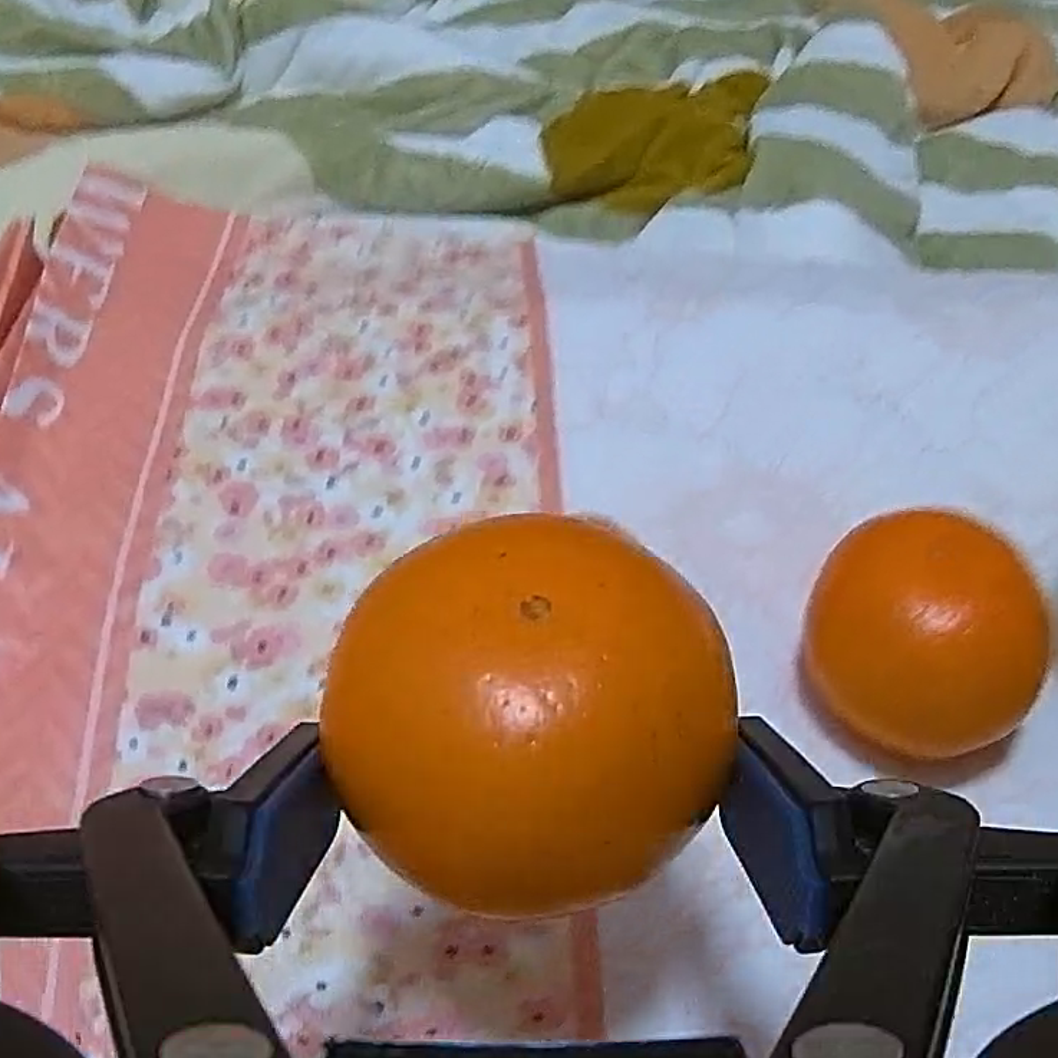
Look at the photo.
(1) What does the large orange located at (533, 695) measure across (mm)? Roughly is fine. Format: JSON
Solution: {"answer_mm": 52}
